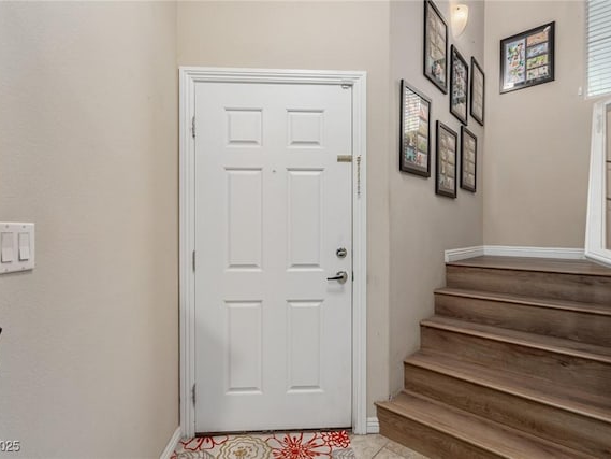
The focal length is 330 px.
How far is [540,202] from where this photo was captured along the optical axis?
334 centimetres

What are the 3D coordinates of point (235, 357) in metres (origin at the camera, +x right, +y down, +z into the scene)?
(-0.40, 0.74, 1.90)

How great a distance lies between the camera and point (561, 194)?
3232 millimetres

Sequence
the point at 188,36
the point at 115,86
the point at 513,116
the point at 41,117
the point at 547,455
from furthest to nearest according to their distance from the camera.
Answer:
the point at 513,116
the point at 188,36
the point at 547,455
the point at 115,86
the point at 41,117

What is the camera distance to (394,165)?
2007 mm

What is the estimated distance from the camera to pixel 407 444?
1813 mm

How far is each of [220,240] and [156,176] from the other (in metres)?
0.49

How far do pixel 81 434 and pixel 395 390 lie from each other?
1.64m

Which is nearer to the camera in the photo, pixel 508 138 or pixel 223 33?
pixel 223 33

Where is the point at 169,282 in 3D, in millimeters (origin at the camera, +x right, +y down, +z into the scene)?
(-734, 283, 1762)

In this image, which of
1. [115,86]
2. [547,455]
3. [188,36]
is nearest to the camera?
[115,86]

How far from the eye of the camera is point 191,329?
187 cm

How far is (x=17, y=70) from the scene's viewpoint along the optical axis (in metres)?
0.81

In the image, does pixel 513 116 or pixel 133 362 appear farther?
pixel 513 116

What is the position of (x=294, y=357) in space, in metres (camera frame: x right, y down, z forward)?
(-0.06, 0.75, 1.93)

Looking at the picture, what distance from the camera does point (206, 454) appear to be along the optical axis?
68.5 inches

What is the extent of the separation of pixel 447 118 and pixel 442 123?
0.46ft

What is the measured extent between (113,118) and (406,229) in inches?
67.1

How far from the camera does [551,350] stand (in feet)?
5.86

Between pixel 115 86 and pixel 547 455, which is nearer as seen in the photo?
pixel 115 86

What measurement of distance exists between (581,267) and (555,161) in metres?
1.25

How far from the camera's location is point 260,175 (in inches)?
74.7

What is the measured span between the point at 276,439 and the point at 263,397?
229mm
